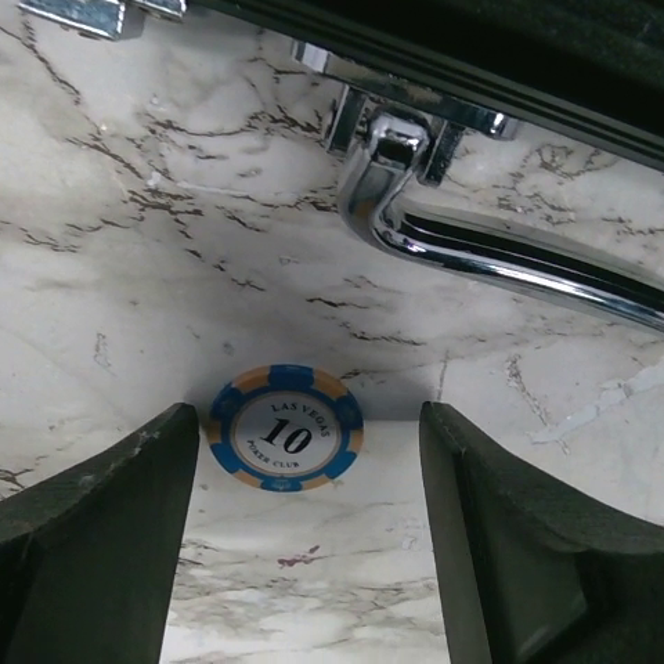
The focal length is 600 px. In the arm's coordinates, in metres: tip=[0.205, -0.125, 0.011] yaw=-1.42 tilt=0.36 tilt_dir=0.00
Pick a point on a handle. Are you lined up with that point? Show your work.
Handle: pixel (523, 262)
Going straight down, the gripper lands at: (311, 414)
Gap right in the picture ≈ 0.044 m
Gap up in the picture ≈ 0.043 m
Picture right, in the arm's axes = (cos(yaw), sin(yaw)) = (cos(-1.42), sin(-1.42)) = (0.150, -0.989)
Picture up, in the arm's axes = (-sin(yaw), cos(yaw)) = (0.989, 0.150)
Move = gap right × picture right + gap up × picture up = 0.044 × (0.150, -0.989) + 0.043 × (0.989, 0.150) = (0.049, -0.037) m
Goal = tip + move = (0.205, -0.125) + (0.049, -0.037) = (0.254, -0.162) m
Distance to move = √(0.049² + (-0.037)²) = 0.061 m
Lined up (within 0.02 m)? 0.061 ≥ 0.02, so no
